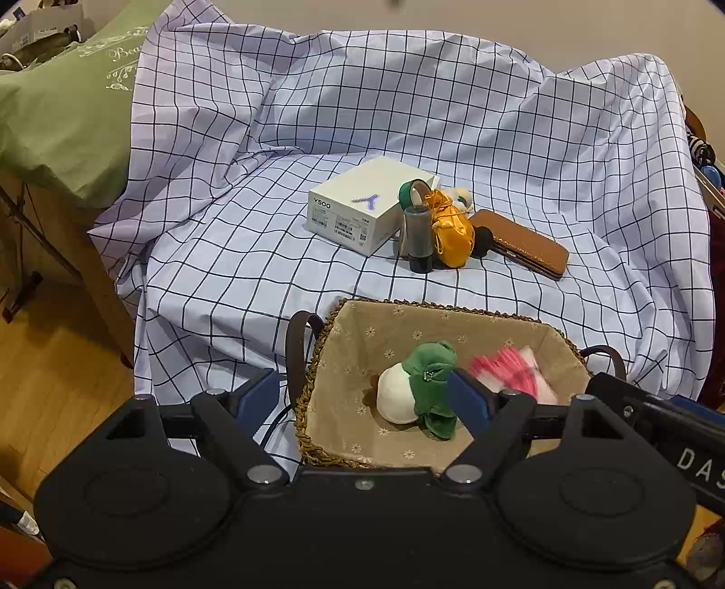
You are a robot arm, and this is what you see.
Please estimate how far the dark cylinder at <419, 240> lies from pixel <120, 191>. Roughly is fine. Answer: Pixel <120, 191> lies at a distance from the dark cylinder at <419, 240> of about 356 millimetres.
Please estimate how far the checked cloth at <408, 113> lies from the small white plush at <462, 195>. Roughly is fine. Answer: The small white plush at <462, 195> lies at a distance from the checked cloth at <408, 113> of about 218 millimetres.
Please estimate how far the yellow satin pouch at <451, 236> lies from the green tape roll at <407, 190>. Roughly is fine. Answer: The green tape roll at <407, 190> lies at a distance from the yellow satin pouch at <451, 236> of about 78 millimetres.
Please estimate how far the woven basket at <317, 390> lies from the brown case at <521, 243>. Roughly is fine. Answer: The brown case at <521, 243> lies at a distance from the woven basket at <317, 390> of about 339 millimetres.
